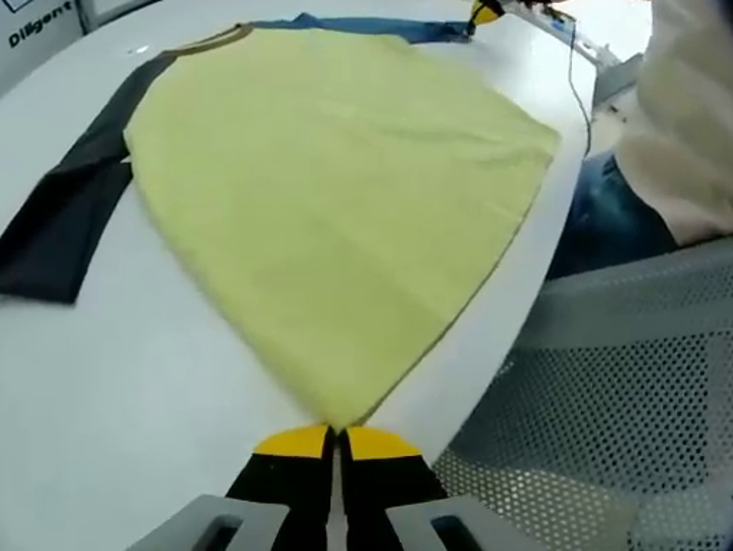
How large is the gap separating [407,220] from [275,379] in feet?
0.377

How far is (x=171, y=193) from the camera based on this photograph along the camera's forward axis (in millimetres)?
159

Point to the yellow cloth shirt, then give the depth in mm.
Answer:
(331, 189), 180 mm

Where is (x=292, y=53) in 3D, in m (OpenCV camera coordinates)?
(-0.075, -0.250, 0.270)

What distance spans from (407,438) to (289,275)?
98 millimetres

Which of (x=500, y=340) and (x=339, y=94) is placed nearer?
(x=500, y=340)

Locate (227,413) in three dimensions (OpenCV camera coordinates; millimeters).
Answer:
(-60, 61, 115)

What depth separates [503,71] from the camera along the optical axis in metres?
0.369

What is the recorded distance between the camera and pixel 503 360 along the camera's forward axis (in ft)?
0.503

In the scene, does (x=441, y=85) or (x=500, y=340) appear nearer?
(x=500, y=340)

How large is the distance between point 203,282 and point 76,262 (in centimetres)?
9.6

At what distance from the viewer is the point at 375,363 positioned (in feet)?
0.452

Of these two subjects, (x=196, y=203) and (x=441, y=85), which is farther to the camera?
(x=441, y=85)

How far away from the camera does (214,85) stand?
221 millimetres

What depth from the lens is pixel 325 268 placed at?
0.508 ft

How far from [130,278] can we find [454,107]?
303mm

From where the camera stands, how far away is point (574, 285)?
164mm

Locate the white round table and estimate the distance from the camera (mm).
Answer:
(86,390), 99 mm

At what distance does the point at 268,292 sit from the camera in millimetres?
143

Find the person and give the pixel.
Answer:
[704, 102]
